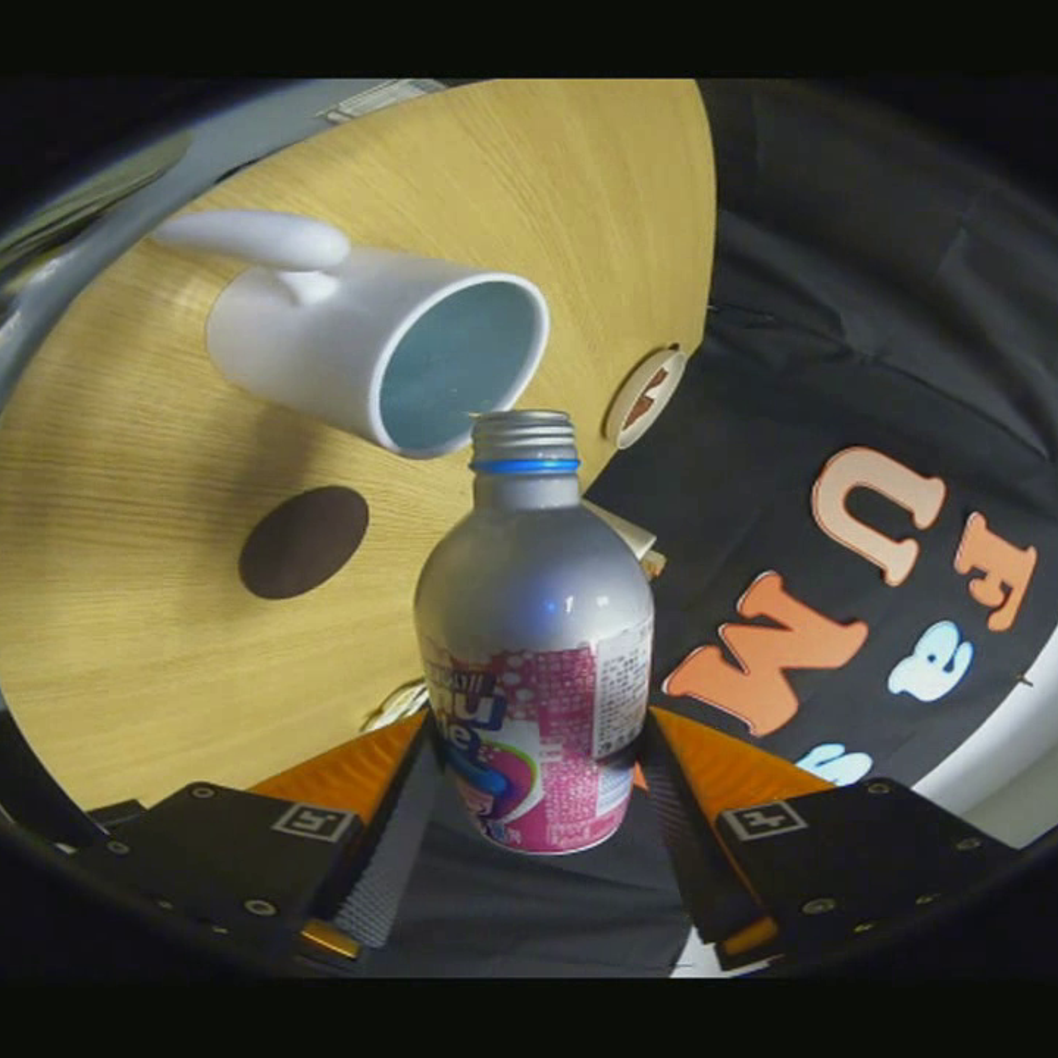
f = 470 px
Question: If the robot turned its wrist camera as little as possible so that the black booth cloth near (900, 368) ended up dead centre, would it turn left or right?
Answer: Right.

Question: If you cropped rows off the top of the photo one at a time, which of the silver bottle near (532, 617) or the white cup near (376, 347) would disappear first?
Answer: The white cup.

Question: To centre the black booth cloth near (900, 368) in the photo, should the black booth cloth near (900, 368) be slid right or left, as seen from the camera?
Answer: Left.

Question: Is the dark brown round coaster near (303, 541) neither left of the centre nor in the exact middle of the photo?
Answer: No.

